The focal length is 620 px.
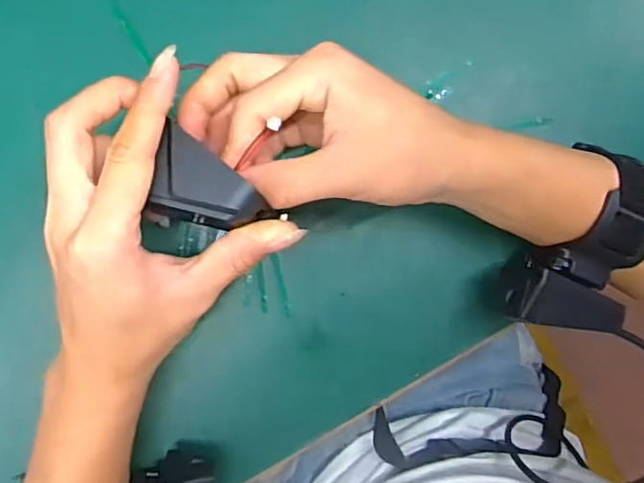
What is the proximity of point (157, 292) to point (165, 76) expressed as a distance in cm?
9.4

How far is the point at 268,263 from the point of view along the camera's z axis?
14.87 inches

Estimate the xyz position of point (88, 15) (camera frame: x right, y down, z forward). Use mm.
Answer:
(-141, -136, 374)

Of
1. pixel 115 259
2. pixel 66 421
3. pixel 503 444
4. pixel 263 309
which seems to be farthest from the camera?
pixel 503 444

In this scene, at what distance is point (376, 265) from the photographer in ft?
1.26

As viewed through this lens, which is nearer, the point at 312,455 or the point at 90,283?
the point at 90,283

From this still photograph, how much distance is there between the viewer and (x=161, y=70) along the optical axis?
265mm

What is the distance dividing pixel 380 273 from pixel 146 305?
0.525 feet

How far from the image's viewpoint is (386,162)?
10.89 inches

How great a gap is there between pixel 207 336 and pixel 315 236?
90 mm

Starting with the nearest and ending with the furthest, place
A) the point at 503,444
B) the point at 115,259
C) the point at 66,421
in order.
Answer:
1. the point at 115,259
2. the point at 66,421
3. the point at 503,444

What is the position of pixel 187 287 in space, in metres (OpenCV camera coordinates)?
(-0.061, 0.021, 0.279)

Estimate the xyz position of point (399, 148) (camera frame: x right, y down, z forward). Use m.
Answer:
(0.034, -0.041, 0.276)

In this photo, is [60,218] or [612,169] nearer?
[60,218]

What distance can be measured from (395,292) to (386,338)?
3.2 centimetres

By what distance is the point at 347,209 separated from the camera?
14.82 inches

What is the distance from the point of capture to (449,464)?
44.4cm

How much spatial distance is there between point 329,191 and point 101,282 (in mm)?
106

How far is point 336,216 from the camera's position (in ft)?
1.24

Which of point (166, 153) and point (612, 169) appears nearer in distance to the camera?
point (166, 153)

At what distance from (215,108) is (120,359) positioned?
12.8 cm

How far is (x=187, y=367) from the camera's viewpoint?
379 mm

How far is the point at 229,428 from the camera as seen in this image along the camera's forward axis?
38.3cm
